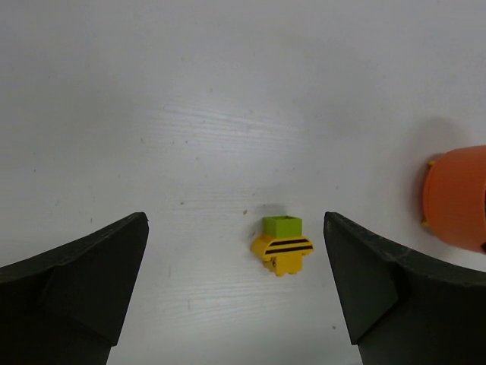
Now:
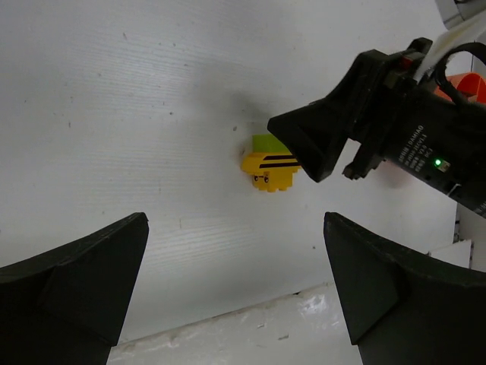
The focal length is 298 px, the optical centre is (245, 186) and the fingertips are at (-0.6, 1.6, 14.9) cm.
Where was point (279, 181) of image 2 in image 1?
[287, 265]
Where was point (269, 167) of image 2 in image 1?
[277, 253]
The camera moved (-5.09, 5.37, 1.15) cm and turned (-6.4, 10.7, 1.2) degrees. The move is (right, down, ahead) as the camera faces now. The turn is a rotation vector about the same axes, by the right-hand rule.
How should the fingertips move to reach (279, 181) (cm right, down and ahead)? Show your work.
In image 1: (287, 265)
Lens distortion: small
With the camera's turn undone = (287, 265) rotated by (6.4, -10.7, -1.2) degrees = (232, 229)
Disparity in y = 229 - 181 = 48 px
Pixels from centre = 229 - 186 = 43 px
Depth = (focal length · move down - pixels from centre · move ahead) / disparity = (298 · 5.37 - 43 · 1.15) / 48 = (1600.26 - 49.45) / 48 = 1550.81 / 48 = 32.3 cm
Right of the camera = (x - centre x) · depth / focal length = (279 - 245) · 32.3 / 298 = 3.7 cm
Down from the camera = (y - centre y) · depth / focal length = (181 - 186) · 32.3 / 298 = -0.5 cm
Offset = (right, down, depth) - fingertips = (3.7, -0.5, 32.3) - (-0.6, 1.6, 14.9) = (4.3, -2.1, 17.4) cm
Between the fingers? no
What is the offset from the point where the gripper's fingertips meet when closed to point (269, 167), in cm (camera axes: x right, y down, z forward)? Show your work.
In image 1: (277, 253)
Lens distortion: small
With the camera's turn undone = (277, 253) rotated by (6.4, -10.7, -1.2) degrees = (222, 218)
Disparity in y = 218 - 167 = 51 px
Pixels from centre = 218 - 186 = 32 px
Depth = (focal length · move down - pixels from centre · move ahead) / disparity = (298 · 5.37 - 32 · 1.15) / 51 = (1600.26 - 36.8) / 51 = 1563.46 / 51 = 30.7 cm
Right of the camera = (x - centre x) · depth / focal length = (269 - 245) · 30.7 / 298 = 2.5 cm
Down from the camera = (y - centre y) · depth / focal length = (167 - 186) · 30.7 / 298 = -2.0 cm
Offset = (right, down, depth) - fingertips = (2.5, -2.0, 30.7) - (-0.6, 1.6, 14.9) = (3.1, -3.6, 15.8) cm
Between the fingers? no
